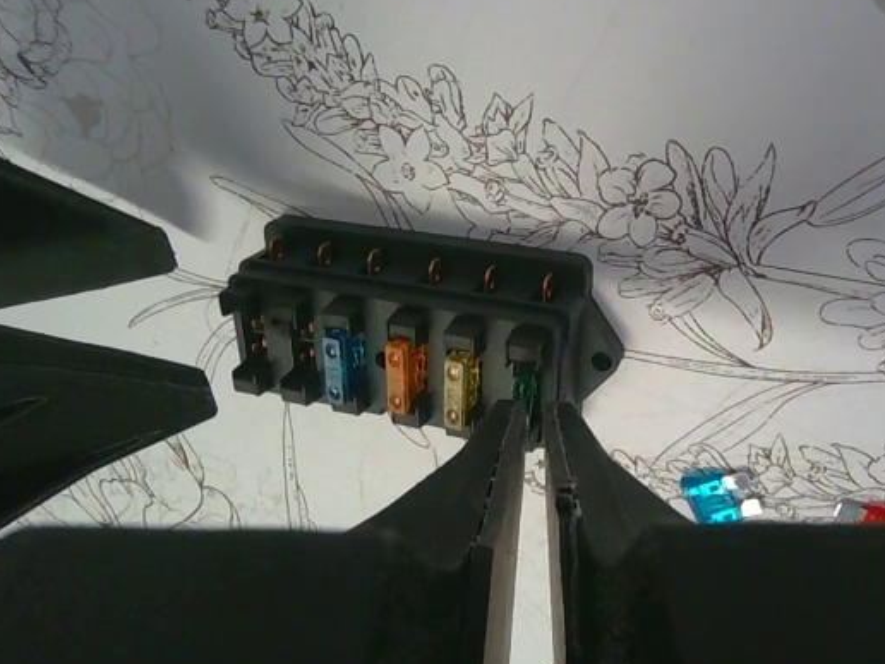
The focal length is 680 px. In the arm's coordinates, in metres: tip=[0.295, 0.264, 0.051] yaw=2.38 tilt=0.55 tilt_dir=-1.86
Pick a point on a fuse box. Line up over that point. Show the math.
Fuse box: pixel (419, 328)
Spot straight below the gripper: (538, 382)
Gap right in the picture ≈ -0.031 m
Gap up in the picture ≈ 0.011 m
Picture right, in the arm's axes = (cos(yaw), sin(yaw)) = (cos(2.38), sin(2.38)) = (-0.724, 0.690)
Picture up, in the arm's axes = (-sin(yaw), cos(yaw)) = (-0.690, -0.724)
Move = gap right × picture right + gap up × picture up = -0.031 × (-0.724, 0.690) + 0.011 × (-0.690, -0.724) = (0.015, -0.029) m
Target = tip + move = (0.295, 0.264) + (0.015, -0.029) = (0.310, 0.235) m
Distance to move = √(0.015² + (-0.029)²) = 0.033 m
Lined up before moving (within 0.02 m)? 0.033 ≥ 0.02, so no
